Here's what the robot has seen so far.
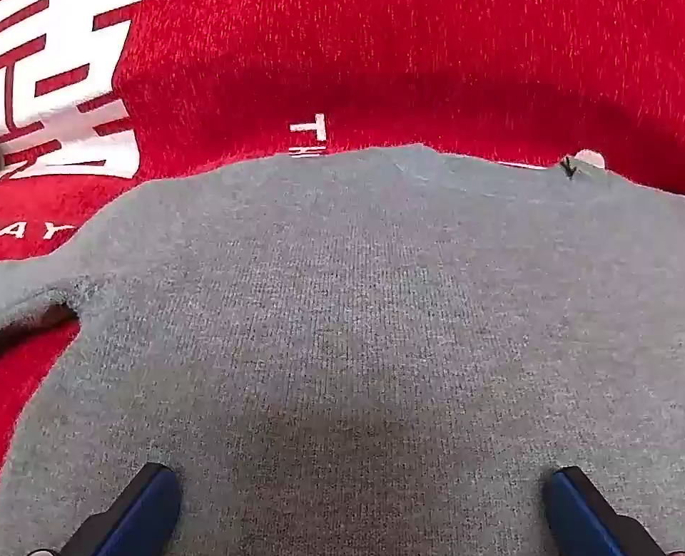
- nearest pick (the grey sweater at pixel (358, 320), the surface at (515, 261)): The grey sweater at pixel (358, 320)
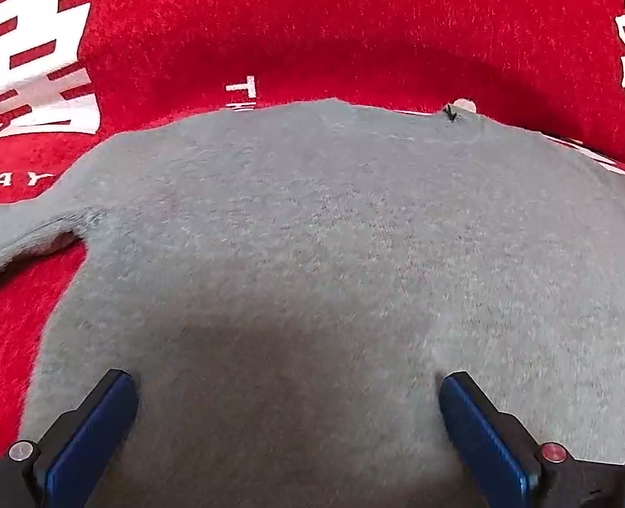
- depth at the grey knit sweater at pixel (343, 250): 15 cm
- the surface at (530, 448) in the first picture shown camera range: 11 cm
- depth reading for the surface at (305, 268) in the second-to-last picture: 18 cm
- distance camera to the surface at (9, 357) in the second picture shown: 11 cm
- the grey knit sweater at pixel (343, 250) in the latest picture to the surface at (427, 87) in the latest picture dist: 29 cm
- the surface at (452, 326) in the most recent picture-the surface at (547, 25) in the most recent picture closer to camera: The surface at (452, 326) in the most recent picture
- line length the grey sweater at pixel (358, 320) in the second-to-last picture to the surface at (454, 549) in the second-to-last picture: 8 cm
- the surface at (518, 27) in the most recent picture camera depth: 29 cm
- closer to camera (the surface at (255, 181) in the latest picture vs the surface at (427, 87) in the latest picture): The surface at (255, 181) in the latest picture
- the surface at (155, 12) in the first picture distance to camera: 34 cm
